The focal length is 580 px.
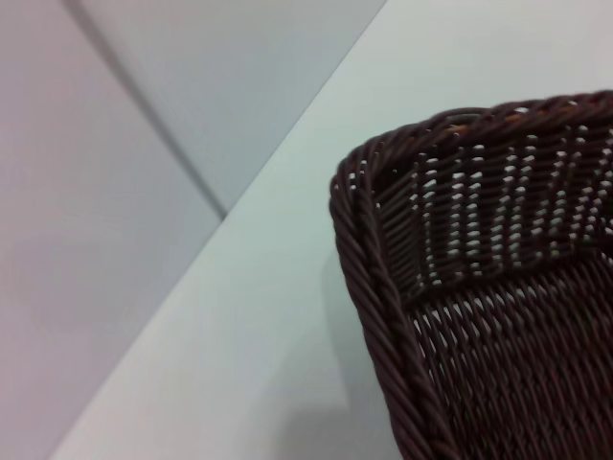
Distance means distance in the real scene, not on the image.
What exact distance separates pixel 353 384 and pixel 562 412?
12.0 centimetres

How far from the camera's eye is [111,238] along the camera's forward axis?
0.363 meters

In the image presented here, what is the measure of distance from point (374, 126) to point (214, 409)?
10.05 inches

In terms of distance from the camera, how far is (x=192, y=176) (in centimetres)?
40.9

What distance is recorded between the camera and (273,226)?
0.446 meters

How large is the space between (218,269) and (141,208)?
87 mm

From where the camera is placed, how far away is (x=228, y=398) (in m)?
0.388

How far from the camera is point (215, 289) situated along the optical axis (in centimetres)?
43.0

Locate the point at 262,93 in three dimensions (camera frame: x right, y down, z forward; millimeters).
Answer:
(-29, -107, 449)

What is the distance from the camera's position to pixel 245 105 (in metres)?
0.435

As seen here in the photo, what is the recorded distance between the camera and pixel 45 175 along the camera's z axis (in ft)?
1.010

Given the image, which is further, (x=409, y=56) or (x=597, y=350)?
(x=409, y=56)

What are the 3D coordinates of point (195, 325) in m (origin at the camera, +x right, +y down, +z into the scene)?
(-0.075, 0.067, 0.419)

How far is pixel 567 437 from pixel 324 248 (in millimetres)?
194

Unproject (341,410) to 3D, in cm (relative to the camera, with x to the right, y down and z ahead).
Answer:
(2.6, 11.1, 36.4)

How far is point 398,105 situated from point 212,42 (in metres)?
0.177

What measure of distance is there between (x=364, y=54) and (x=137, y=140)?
0.862 feet

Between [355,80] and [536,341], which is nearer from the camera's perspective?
[536,341]

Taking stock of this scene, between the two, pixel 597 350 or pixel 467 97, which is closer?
pixel 597 350

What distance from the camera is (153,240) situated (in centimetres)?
39.5

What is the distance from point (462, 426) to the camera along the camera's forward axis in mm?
338
